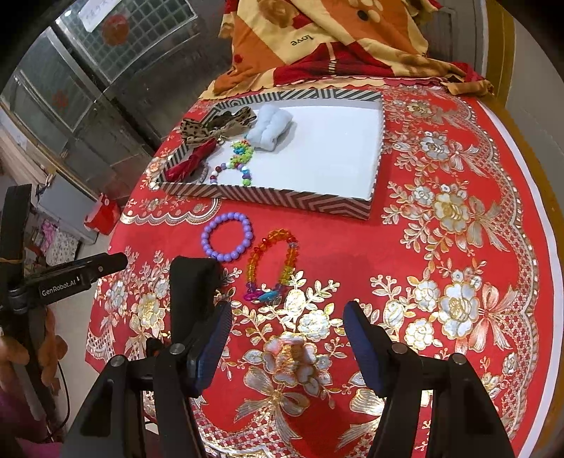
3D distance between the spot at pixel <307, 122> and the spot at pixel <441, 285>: 296 millimeters.
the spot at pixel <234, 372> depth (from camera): 189 millimeters.
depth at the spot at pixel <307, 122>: 304 millimeters.
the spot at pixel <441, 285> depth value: 164 millimeters.
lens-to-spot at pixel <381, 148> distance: 204 millimeters.
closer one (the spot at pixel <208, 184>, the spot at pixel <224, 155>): The spot at pixel <208, 184>.
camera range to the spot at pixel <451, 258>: 169 millimeters.
